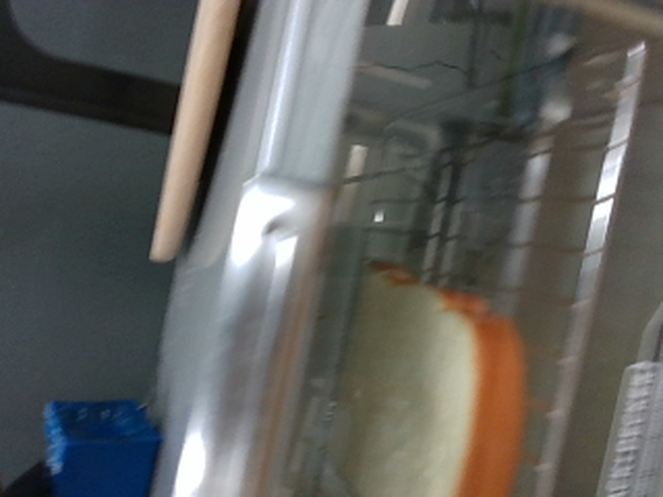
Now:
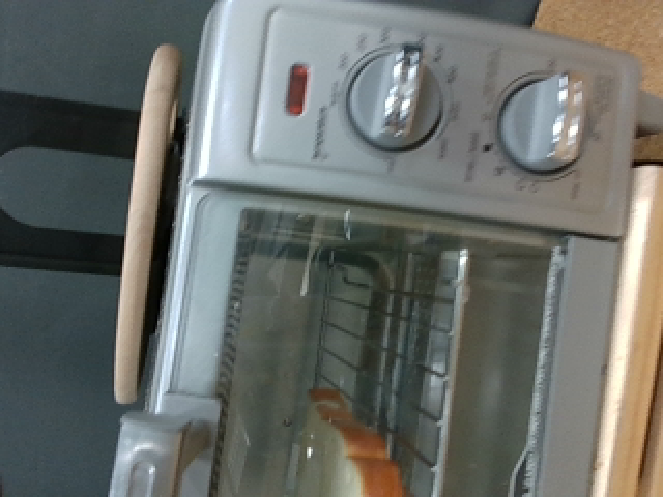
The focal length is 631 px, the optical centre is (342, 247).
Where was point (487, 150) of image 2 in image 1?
out of view
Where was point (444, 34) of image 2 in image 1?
out of view
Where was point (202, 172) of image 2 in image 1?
out of view
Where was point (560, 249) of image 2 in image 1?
out of view
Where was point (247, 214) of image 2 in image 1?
out of view
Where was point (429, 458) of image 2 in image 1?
[564, 298]
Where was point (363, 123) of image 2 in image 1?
out of view
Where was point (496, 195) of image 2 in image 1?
out of view
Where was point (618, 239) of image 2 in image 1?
out of view
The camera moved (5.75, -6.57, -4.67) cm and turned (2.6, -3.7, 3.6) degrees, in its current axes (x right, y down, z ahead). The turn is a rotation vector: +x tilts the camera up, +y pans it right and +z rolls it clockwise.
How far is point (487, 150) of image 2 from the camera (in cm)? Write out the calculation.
Same point in image 1: out of view, so can't triangulate
Estimated depth ≈ 25.3 cm
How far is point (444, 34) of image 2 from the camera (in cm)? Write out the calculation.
Same point in image 1: out of view, so can't triangulate
Estimated depth ≈ 25.1 cm
